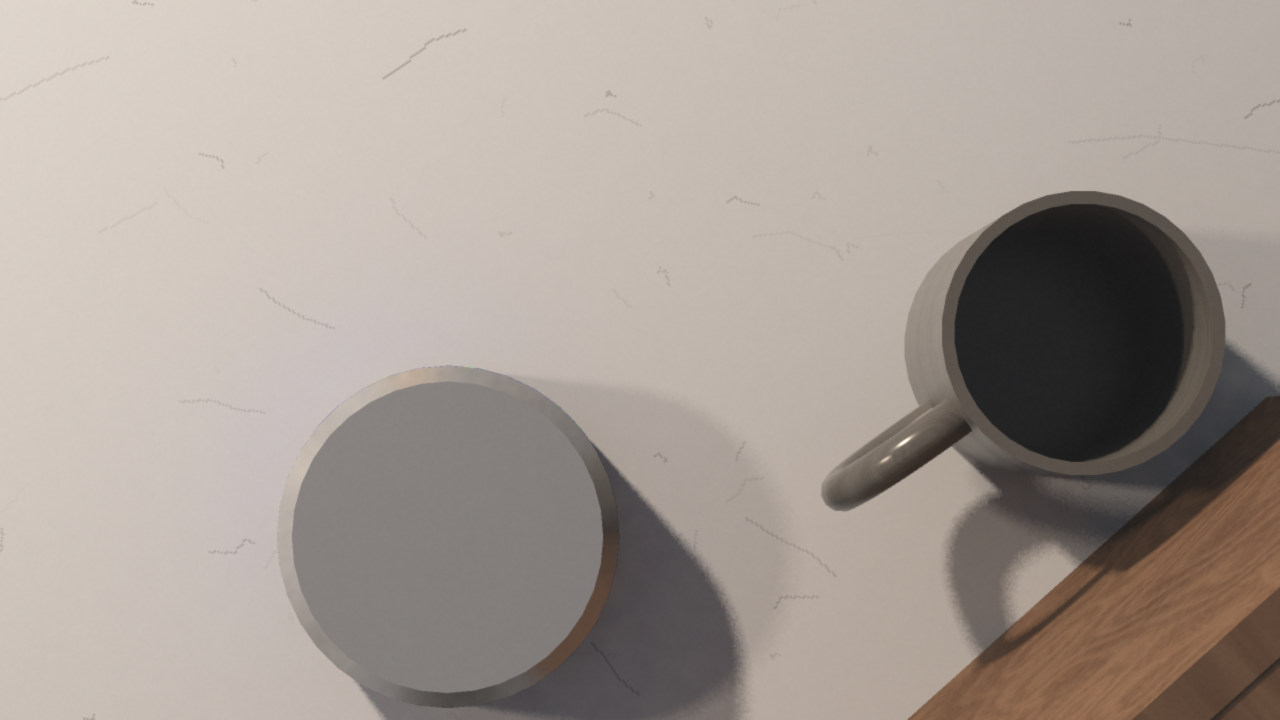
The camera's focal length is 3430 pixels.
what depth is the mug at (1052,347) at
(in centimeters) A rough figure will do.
88 centimetres
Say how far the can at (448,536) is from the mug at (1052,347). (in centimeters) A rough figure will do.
16 centimetres
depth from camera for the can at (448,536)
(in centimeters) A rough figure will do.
85 centimetres
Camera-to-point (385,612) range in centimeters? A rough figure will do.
85 centimetres
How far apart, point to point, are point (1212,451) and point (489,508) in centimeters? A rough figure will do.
19 centimetres
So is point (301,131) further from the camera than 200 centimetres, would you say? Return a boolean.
false
